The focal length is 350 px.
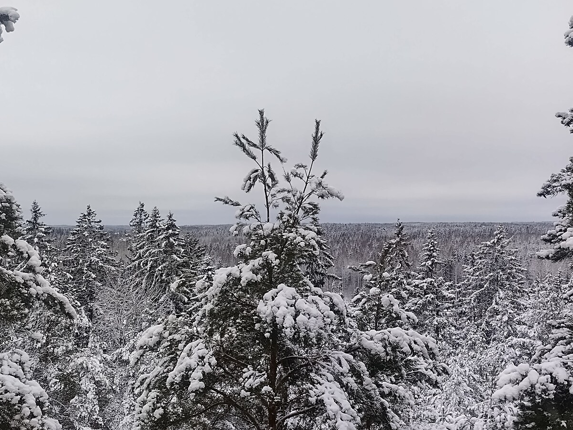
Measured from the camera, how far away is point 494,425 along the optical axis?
12.8 m

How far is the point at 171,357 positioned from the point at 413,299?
16853 millimetres

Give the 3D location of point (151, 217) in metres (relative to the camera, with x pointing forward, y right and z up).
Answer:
(22.29, -8.61, -0.13)

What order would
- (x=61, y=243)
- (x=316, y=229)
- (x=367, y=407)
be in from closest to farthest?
(x=367, y=407) < (x=316, y=229) < (x=61, y=243)

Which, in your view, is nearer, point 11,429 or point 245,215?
point 11,429

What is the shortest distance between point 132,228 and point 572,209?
35.6 m

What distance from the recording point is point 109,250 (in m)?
27.4

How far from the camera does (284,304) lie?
545cm

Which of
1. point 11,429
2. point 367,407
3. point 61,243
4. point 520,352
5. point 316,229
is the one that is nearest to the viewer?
point 11,429

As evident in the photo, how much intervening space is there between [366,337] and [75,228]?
2538cm

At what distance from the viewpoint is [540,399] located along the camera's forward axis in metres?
5.23

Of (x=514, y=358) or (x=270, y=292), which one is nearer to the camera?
(x=270, y=292)

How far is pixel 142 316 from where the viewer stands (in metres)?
20.4

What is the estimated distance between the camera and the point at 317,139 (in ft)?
22.1

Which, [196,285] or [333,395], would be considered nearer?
[333,395]

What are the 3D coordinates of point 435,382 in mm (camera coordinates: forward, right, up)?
(6636, 2838, -3181)

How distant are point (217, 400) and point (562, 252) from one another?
6.74m

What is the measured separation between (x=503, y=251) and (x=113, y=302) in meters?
27.6

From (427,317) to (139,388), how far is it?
63.0 feet

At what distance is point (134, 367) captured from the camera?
16.3m

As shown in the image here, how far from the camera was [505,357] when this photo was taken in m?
18.3

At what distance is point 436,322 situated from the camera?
68.5 feet

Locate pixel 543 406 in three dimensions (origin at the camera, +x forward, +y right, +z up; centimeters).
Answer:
(527, 388, -289)
